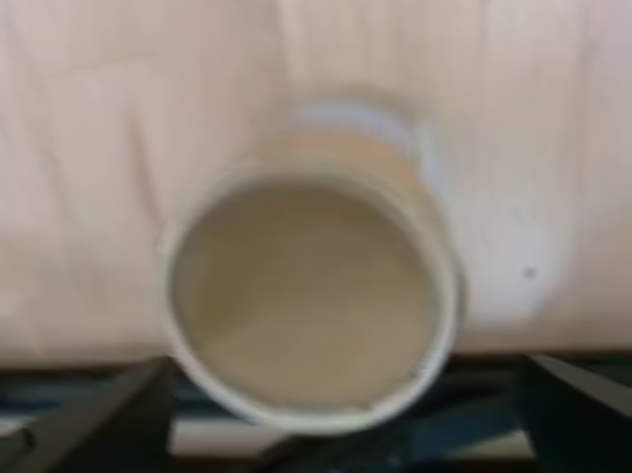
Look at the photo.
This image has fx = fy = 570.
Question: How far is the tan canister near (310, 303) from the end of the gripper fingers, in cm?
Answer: ~1.5 cm

